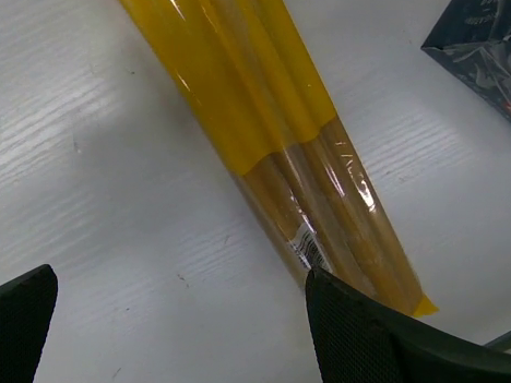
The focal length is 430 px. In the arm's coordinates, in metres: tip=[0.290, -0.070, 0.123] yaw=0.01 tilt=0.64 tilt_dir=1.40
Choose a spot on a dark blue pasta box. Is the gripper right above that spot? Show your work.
Dark blue pasta box: at (487, 38)
Going straight down, the gripper lands at: (161, 205)
Offset right in the picture ≈ 0.153 m
Offset up in the picture ≈ 0.089 m
Picture right, in the arm's axes = (cos(yaw), sin(yaw)) = (cos(0.01), sin(0.01)) = (1.000, 0.010)
Picture up, in the arm's axes = (-sin(yaw), cos(yaw)) = (-0.010, 1.000)
Move = offset right * picture right + offset up * picture up = 0.153 * (1.000, 0.010) + 0.089 * (-0.010, 1.000) = (0.152, 0.091) m
New position = tip + move = (0.290, -0.070) + (0.152, 0.091) = (0.442, 0.021) m
Length of the move = sqrt(0.152^2 + 0.091^2) = 0.177 m
Lined up (within 0.02 m)? 0.177 >= 0.02, so no
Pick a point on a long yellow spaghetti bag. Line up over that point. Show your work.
Long yellow spaghetti bag: at (211, 14)
Going straight down, the gripper lands at: (161, 205)
Offset right in the picture ≈ 0.022 m
Offset up in the picture ≈ 0.098 m
Picture right, in the arm's axes = (cos(yaw), sin(yaw)) = (cos(0.01), sin(0.01)) = (1.000, 0.010)
Picture up, in the arm's axes = (-sin(yaw), cos(yaw)) = (-0.010, 1.000)
Move = offset right * picture right + offset up * picture up = 0.022 * (1.000, 0.010) + 0.098 * (-0.010, 1.000) = (0.021, 0.098) m
New position = tip + move = (0.290, -0.070) + (0.021, 0.098) = (0.311, 0.028) m
Length of the move = sqrt(0.021^2 + 0.098^2) = 0.100 m
Already lined up (within 0.02 m)? 0.100 >= 0.02, so no
